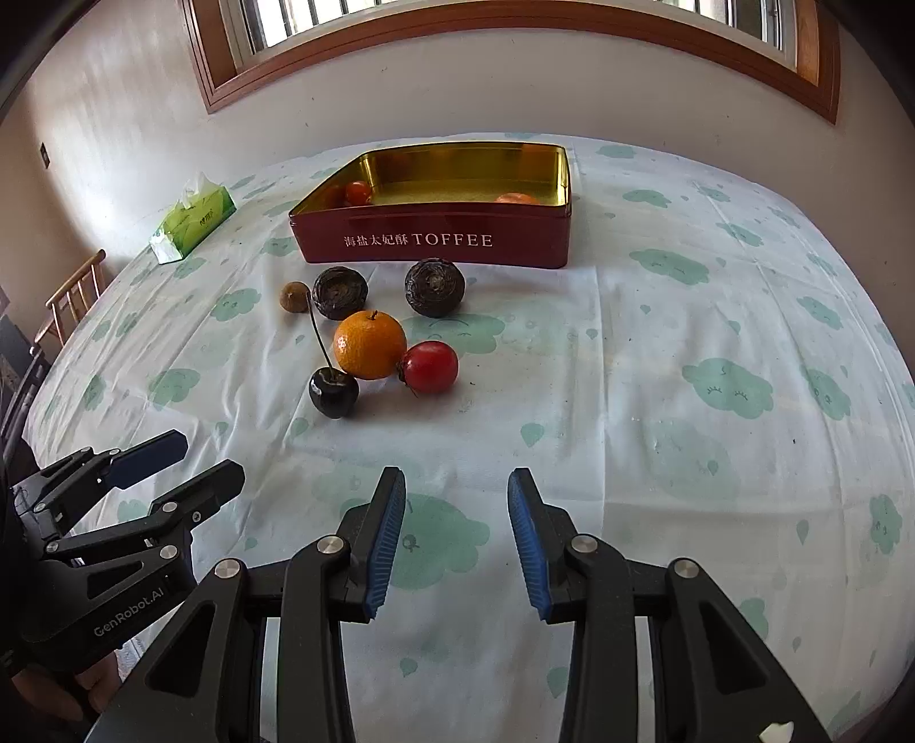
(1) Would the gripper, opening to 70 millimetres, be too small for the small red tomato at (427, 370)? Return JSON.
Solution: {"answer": false}
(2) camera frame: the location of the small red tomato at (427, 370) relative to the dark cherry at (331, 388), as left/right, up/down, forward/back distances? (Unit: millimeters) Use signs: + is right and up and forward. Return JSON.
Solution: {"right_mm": 49, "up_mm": 9, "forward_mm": 1}
